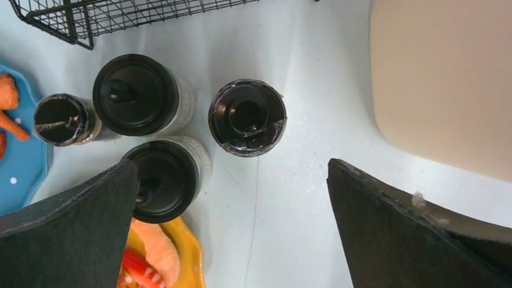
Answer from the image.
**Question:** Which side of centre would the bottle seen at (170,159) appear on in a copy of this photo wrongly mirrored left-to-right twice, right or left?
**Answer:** left

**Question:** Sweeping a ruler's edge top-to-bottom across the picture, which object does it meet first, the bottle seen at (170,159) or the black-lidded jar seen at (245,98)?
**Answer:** the black-lidded jar

